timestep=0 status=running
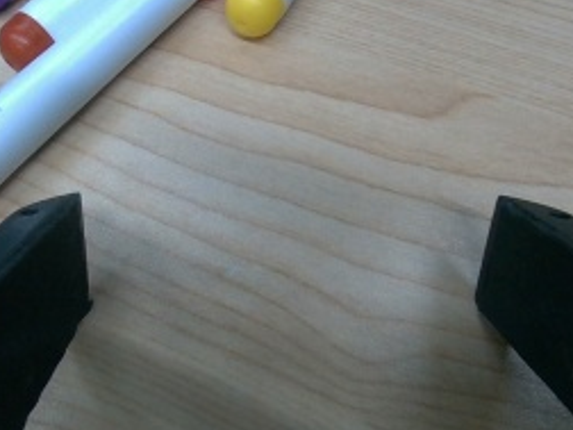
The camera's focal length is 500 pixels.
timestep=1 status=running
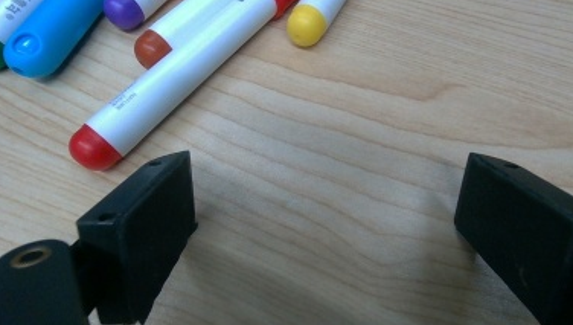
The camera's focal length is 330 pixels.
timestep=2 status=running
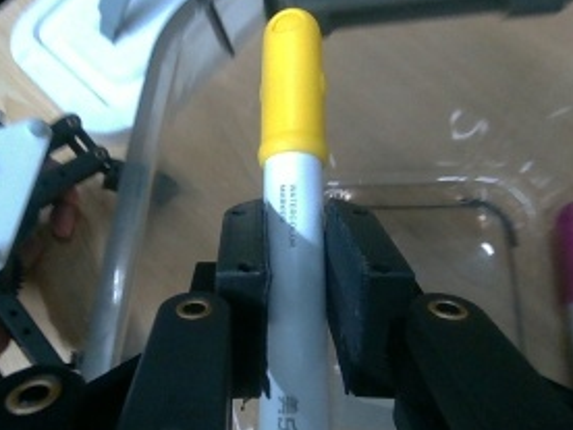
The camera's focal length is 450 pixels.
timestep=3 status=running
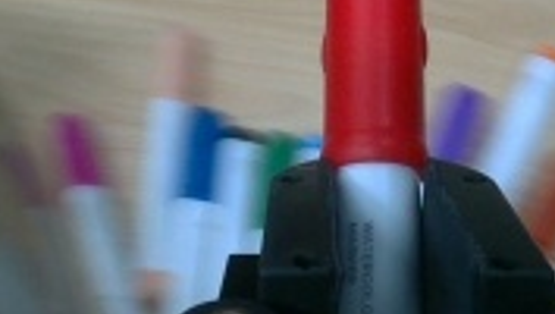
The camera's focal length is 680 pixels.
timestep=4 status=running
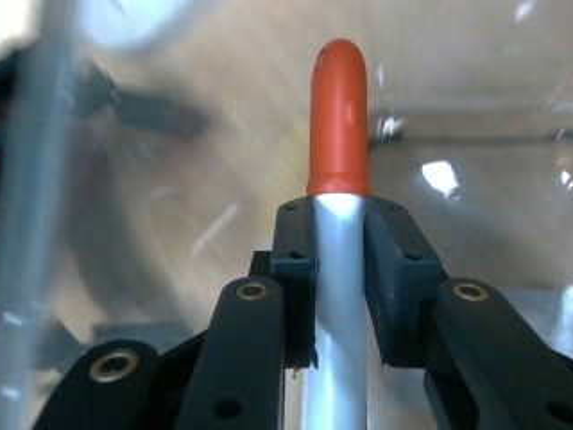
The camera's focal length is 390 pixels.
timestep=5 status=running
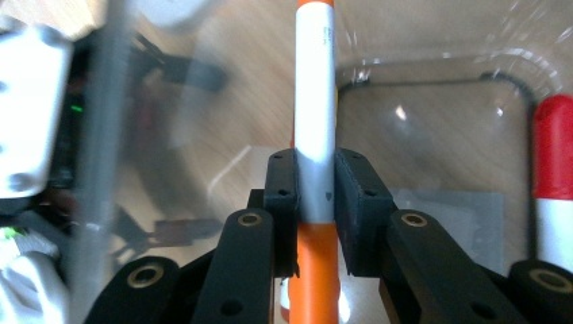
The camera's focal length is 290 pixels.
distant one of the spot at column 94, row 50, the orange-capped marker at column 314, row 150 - The spot at column 94, row 50
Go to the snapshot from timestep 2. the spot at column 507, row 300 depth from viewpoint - 9 in
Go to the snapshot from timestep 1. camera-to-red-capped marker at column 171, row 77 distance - 4 in
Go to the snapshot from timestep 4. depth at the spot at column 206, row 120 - 8 in
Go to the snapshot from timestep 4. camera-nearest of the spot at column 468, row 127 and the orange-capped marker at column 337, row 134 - The orange-capped marker at column 337, row 134
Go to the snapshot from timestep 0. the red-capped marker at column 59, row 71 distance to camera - 4 in
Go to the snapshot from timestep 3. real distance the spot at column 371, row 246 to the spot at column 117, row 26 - 11 in
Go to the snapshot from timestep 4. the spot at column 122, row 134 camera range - 8 in
